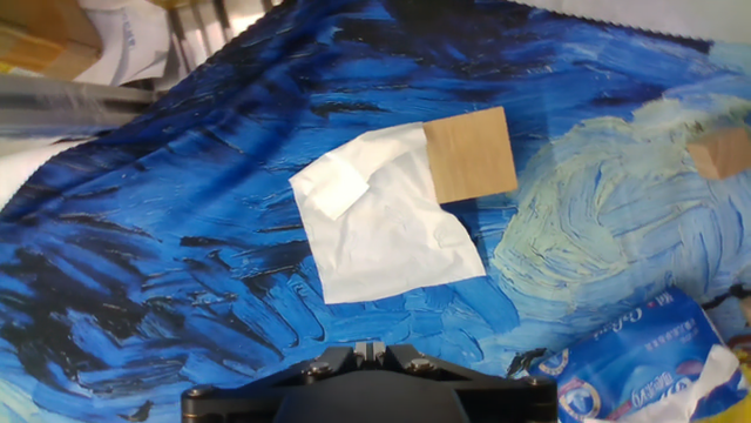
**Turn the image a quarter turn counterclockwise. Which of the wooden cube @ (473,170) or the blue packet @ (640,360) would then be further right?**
The blue packet

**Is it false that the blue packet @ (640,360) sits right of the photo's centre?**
No

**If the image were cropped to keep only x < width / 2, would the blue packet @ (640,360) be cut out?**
Yes

